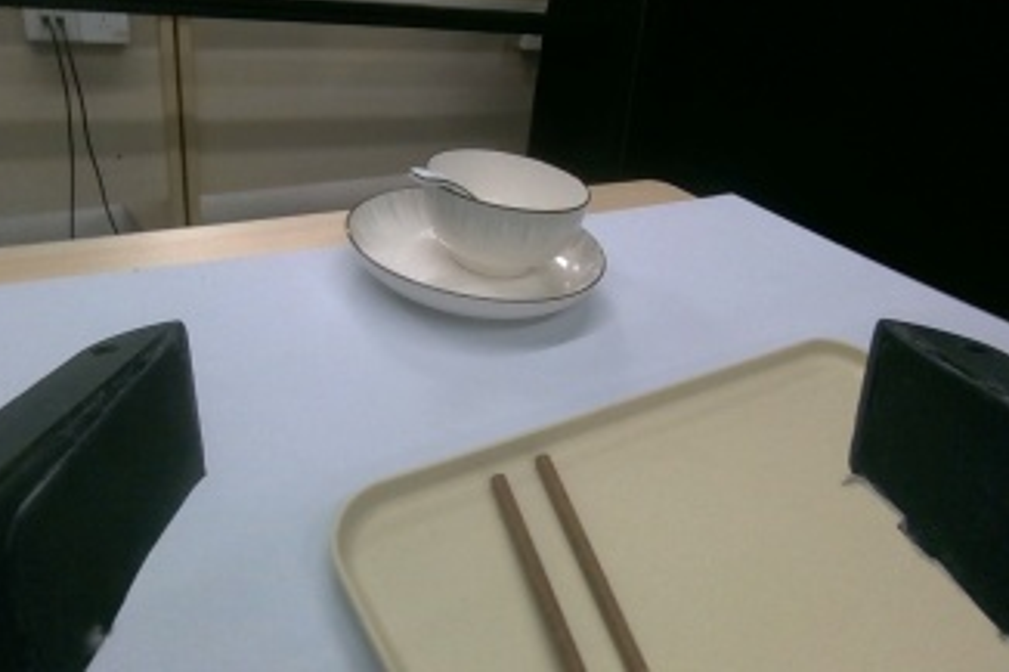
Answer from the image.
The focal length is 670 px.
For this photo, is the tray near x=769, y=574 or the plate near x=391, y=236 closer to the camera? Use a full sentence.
Between the tray near x=769, y=574 and the plate near x=391, y=236, the one closer to the camera is the tray.
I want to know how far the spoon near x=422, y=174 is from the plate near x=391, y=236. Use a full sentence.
The distance from the spoon near x=422, y=174 to the plate near x=391, y=236 is 9.7 cm.
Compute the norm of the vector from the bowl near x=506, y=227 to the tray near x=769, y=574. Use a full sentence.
From the bowl near x=506, y=227 to the tray near x=769, y=574 it is 23.5 cm.
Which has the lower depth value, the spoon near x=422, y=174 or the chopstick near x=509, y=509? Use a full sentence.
Of the spoon near x=422, y=174 and the chopstick near x=509, y=509, the lower depth value goes to the chopstick.
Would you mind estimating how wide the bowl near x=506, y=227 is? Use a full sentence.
From the image, the width of the bowl near x=506, y=227 is estimated at 10.1 cm.
